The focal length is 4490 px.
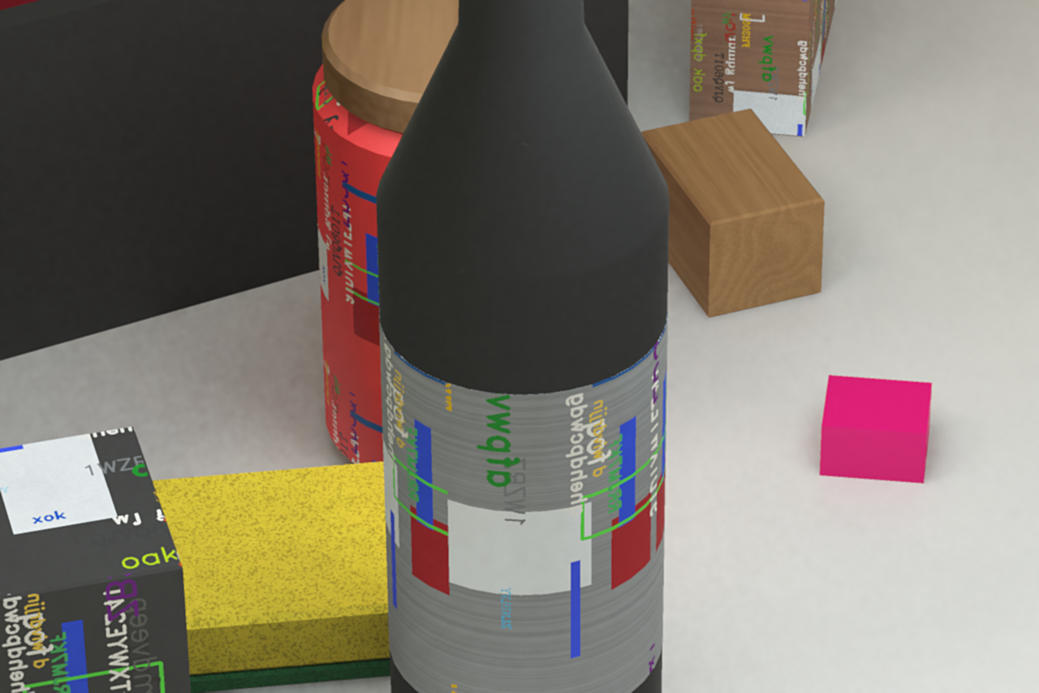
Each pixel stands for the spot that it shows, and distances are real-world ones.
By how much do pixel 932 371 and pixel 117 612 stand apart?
34.0 cm

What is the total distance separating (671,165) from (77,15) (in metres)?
0.20

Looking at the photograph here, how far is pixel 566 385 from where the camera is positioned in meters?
1.15

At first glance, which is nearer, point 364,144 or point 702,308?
point 364,144

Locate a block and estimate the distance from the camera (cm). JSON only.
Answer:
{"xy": [875, 428], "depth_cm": 136.1}

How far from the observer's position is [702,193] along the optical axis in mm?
1435

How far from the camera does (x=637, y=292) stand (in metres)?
1.15

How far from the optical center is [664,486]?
47.73 inches

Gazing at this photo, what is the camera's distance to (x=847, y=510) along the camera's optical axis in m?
1.36

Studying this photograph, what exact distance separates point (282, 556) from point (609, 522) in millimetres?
147

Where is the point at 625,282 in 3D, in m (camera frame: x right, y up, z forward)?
(0.027, 0.016, 1.146)

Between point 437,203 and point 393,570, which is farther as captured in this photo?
point 393,570

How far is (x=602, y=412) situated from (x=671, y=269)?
1.004 feet

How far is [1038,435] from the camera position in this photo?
4.560 feet

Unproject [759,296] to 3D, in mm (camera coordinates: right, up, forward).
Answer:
(77, 16, 1444)

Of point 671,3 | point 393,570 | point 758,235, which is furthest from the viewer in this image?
point 671,3

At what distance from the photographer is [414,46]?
4.281 ft

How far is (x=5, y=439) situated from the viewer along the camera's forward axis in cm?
139.2
